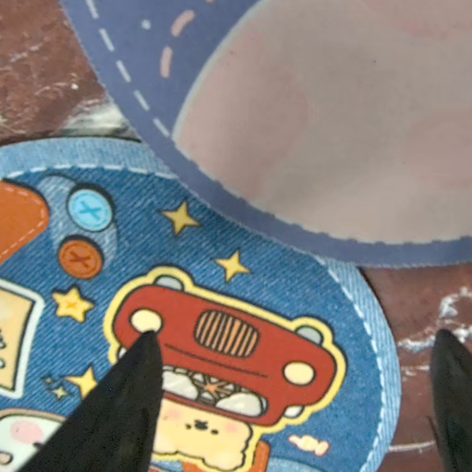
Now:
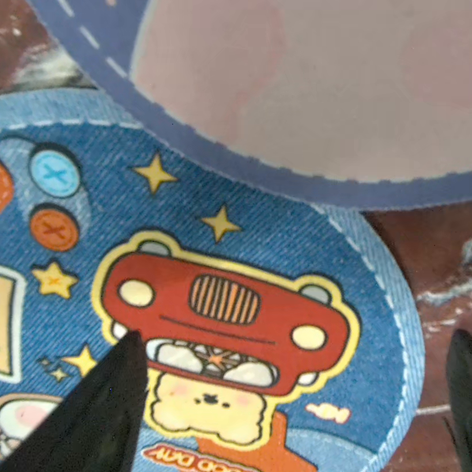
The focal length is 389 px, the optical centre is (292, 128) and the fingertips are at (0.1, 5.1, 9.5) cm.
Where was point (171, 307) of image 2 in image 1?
[176, 337]
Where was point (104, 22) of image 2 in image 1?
[156, 89]
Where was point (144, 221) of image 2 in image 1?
[164, 258]
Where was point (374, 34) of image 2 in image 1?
[382, 123]
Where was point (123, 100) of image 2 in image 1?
[162, 155]
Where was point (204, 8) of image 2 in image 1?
[244, 88]
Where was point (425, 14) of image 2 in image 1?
[425, 111]
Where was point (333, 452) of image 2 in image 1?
out of view
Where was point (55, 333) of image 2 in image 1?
[63, 353]
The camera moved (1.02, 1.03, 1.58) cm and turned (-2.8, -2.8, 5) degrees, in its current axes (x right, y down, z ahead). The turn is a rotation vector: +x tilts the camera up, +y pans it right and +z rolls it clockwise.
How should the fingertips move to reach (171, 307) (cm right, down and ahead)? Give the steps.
Match in image 1: (176, 337)
Lens distortion: small
Corrected for the turn = (176, 337) rotated by (2.8, 2.8, -5) degrees = (216, 319)
Disparity in x = 216 - 171 = 45 px
Pixels from centre = 216 - 292 = -76 px
Depth = (focal length × move right - pixels from centre × move ahead) / disparity = (389 × 1.02 - (-76) × 1.58) / 45 = (396.78 - (-120.08)) / 45 = 516.86 / 45 = 11.5 cm
Right of the camera ≈ -3.6 cm
Down from the camera ≈ 4.9 cm
Offset = (right, down, depth) - fingertips = (-3.6, 4.9, 11.5) - (0.1, 5.1, 9.5) = (-3.7, -0.2, 2.0) cm
Between the fingers? no
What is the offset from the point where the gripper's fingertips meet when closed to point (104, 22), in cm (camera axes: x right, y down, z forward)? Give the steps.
Match in image 1: (156, 89)
Lens distortion: small
Corrected for the turn = (156, 89) rotated by (2.8, 2.8, -5) degrees = (173, 82)
Disparity in x = 173 - 104 = 69 px
Pixels from centre = 173 - 292 = -119 px
Depth = (focal length × move right - pixels from centre × move ahead) / disparity = (389 × 1.02 - (-119) × 1.58) / 69 = (396.78 - (-188.02)) / 69 = 584.8 / 69 = 8.5 cm
Right of the camera = (x - centre x) × depth / focal length = (104 - 292) × 8.5 / 389 = -4.1 cm
Down from the camera = (y - centre y) × depth / focal length = (22 - 128) × 8.5 / 389 = -2.3 cm
Offset = (right, down, depth) - fingertips = (-4.1, -2.3, 8.5) - (0.1, 5.1, 9.5) = (-4.2, -7.4, -1.0) cm
Between the fingers? no
